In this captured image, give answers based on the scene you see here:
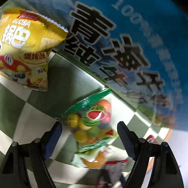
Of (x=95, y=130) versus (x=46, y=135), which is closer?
(x=46, y=135)

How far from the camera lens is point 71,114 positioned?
11.2 cm

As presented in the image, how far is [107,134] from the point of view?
0.386 ft

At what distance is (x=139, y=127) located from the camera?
163 millimetres

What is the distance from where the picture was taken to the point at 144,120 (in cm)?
16.6

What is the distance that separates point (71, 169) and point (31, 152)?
125mm

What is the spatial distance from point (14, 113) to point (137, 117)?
0.21m

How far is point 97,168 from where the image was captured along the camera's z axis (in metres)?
0.15

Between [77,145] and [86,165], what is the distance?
0.05 m

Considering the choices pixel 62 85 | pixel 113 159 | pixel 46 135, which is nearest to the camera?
pixel 46 135

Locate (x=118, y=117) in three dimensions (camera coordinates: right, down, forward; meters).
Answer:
(0.039, 0.037, 0.137)

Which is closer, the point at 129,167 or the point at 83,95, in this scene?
the point at 83,95

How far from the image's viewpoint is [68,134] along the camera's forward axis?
119 mm

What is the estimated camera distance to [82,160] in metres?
0.13

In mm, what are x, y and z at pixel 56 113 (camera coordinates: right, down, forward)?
(-51, 26, 110)

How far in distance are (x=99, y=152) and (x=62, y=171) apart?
89 mm

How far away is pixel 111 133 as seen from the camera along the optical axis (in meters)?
0.12

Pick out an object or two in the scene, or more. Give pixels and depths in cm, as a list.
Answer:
- crinkly candy bag (91, 124): 11.0 cm
